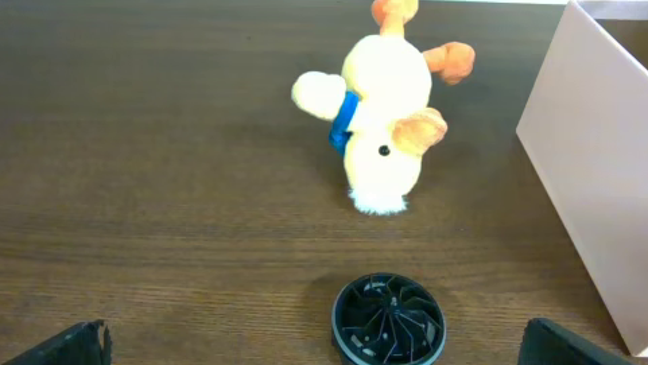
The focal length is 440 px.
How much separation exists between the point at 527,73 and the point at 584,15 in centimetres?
16.2

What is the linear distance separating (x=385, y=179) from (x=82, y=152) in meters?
0.22

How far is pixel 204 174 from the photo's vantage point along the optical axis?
0.30 metres

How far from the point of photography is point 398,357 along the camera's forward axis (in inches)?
7.41

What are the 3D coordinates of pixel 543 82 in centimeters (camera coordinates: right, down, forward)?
(15.2, -6.9, 30.4)

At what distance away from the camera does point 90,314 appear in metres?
0.22

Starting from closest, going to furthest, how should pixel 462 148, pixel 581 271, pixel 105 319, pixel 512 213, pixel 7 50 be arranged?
pixel 105 319
pixel 581 271
pixel 512 213
pixel 462 148
pixel 7 50

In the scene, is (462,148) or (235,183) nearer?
(235,183)

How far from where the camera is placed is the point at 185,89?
38.3 cm

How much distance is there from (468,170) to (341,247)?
0.382ft

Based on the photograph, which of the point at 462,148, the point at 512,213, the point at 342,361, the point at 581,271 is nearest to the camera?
the point at 342,361

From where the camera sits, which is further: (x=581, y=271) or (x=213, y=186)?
(x=213, y=186)

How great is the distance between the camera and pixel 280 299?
0.23 meters

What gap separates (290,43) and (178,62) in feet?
0.37

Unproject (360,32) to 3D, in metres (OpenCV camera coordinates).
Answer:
(0.039, -0.161, 0.474)

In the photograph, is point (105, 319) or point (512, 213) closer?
point (105, 319)

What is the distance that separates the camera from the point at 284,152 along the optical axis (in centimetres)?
32.1

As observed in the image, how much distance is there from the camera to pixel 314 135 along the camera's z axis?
33.7cm

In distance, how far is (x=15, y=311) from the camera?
22.1cm

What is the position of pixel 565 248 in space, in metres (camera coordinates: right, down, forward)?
(0.144, 0.040, 0.262)

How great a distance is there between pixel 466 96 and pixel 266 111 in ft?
0.58

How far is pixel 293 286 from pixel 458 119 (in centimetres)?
20.7

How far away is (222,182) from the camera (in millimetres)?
296
